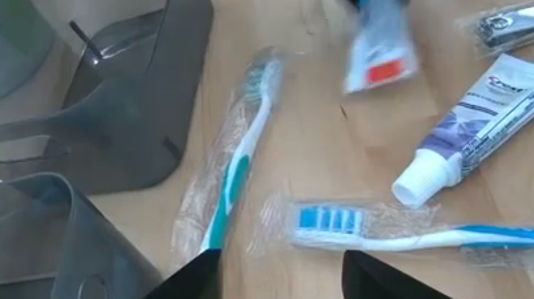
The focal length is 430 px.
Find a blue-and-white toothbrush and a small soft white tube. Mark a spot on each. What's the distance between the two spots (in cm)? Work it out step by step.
Blue-and-white toothbrush: pixel (326, 225), depth ≈ 19.6 cm
Small soft white tube: pixel (518, 87), depth ≈ 20.3 cm
Gap across the image ≈ 11.3 cm
Depth gap = 20.3 - 19.6 = 0.7 cm
Distance = √(gap across the image² + depth gap²) = √(11.3² + 0.7²) = 11.3 cm
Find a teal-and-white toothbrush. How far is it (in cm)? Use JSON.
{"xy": [264, 76], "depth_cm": 26.2}
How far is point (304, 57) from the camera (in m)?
0.273
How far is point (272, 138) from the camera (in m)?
0.249
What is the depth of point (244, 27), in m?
0.311
